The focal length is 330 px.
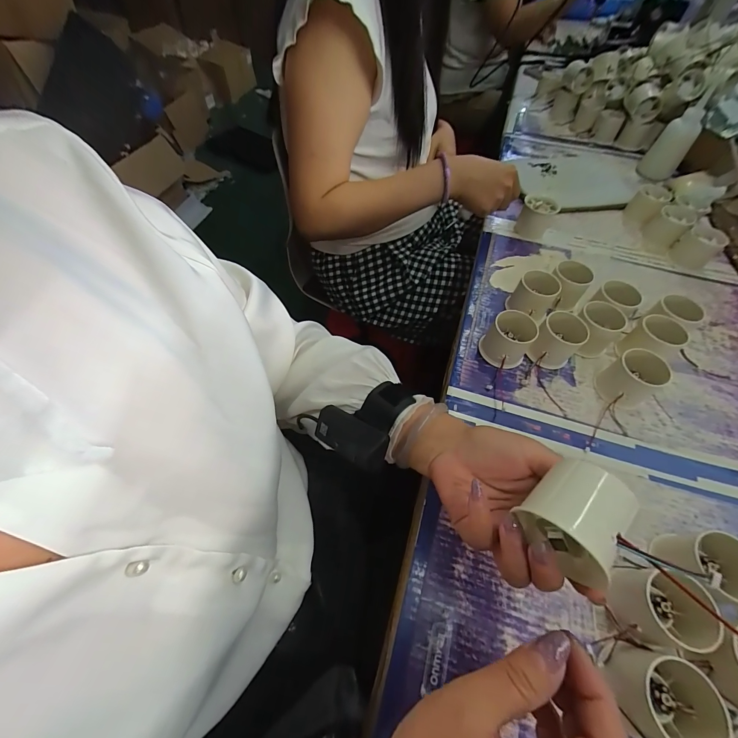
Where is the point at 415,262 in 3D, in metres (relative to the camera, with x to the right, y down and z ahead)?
(0.094, -0.215, 0.668)

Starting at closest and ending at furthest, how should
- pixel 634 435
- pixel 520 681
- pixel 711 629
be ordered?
pixel 520 681 → pixel 711 629 → pixel 634 435

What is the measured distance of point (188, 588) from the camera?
199 millimetres

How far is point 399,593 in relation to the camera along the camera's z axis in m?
0.287

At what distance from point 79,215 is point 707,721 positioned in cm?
50.8

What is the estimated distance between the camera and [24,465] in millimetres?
133

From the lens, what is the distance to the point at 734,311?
19.35 inches

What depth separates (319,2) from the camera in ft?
1.239

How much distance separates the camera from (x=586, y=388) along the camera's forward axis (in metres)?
0.409

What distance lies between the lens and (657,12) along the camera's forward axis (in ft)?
3.317

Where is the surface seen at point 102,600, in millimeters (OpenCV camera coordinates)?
(-133, 116, 166)

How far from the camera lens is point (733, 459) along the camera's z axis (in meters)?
0.355

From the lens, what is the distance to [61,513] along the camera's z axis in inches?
5.78

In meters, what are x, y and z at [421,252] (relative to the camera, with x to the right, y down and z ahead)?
(0.107, -0.239, 0.680)

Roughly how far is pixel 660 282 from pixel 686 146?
0.367 m

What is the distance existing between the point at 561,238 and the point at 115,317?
650 millimetres

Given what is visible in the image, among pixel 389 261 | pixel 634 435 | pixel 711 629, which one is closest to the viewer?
pixel 711 629

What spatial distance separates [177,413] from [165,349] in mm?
39

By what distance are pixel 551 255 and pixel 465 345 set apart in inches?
10.18

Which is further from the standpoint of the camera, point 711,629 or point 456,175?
point 456,175

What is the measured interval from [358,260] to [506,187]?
28.6 cm

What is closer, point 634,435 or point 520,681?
point 520,681
